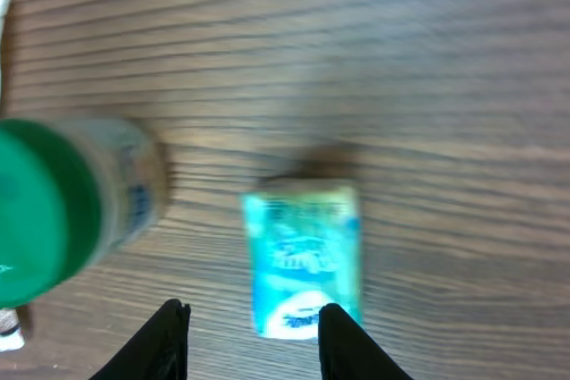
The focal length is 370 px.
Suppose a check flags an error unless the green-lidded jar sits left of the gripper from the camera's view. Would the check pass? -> Yes
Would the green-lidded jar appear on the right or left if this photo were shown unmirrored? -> Left
